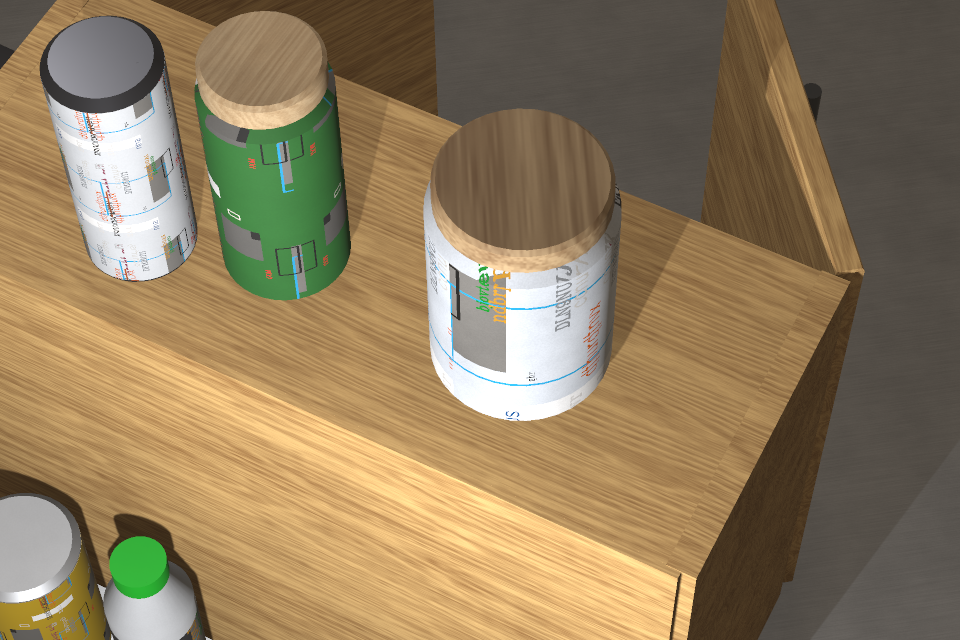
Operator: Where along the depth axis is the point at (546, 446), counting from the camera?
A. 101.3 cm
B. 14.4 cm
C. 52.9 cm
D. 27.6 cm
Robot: A
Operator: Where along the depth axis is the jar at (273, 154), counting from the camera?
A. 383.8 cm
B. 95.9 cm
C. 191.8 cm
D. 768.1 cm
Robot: B
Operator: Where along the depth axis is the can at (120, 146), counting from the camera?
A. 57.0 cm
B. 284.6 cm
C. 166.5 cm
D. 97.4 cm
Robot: D
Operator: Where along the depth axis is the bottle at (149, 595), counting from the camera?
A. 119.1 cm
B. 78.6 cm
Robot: A
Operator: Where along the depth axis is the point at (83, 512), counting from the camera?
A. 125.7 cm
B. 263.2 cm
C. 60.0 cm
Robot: A
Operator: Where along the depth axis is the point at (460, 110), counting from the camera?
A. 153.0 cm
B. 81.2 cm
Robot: A
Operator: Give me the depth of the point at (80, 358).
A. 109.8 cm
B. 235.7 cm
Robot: A
